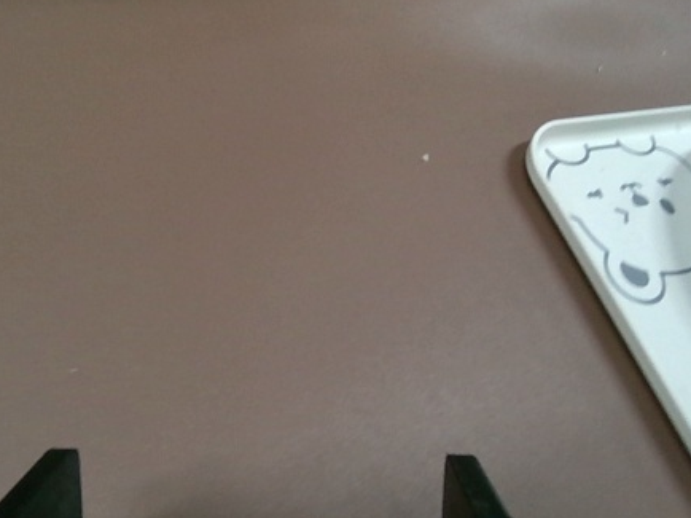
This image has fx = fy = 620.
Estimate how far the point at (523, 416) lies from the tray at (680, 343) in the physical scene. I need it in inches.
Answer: 4.2 inches
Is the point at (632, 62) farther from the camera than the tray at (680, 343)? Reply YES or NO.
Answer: YES
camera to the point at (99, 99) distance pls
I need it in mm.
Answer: 288 millimeters
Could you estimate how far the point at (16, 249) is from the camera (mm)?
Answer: 239 millimeters
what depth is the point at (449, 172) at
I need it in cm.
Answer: 33.3 centimeters
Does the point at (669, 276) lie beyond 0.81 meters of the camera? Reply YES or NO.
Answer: NO
